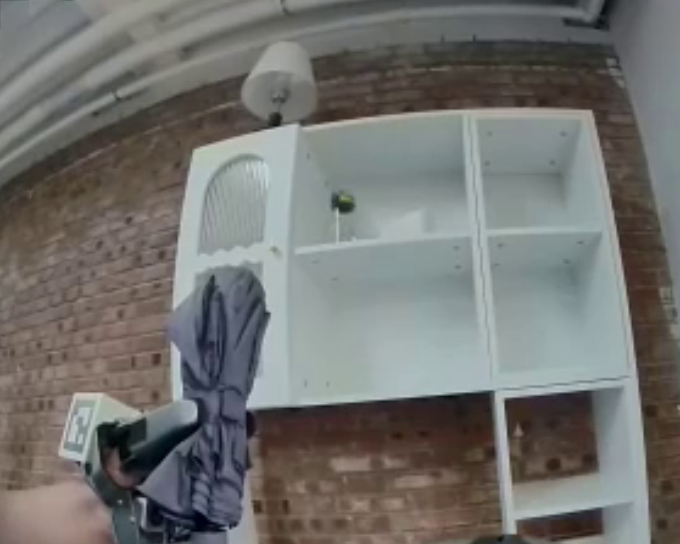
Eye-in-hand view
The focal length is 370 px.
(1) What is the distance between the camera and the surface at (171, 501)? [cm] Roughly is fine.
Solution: 27 centimeters.
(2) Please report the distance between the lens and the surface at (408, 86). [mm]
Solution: Roughly 1322 millimeters.
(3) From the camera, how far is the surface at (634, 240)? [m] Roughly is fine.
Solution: Depth: 0.88 meters.
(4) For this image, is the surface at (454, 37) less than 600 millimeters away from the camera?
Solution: No
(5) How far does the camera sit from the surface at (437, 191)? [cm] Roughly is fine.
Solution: Roughly 105 centimeters from the viewpoint.
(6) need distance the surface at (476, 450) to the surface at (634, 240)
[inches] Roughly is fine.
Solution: Close to 32 inches.
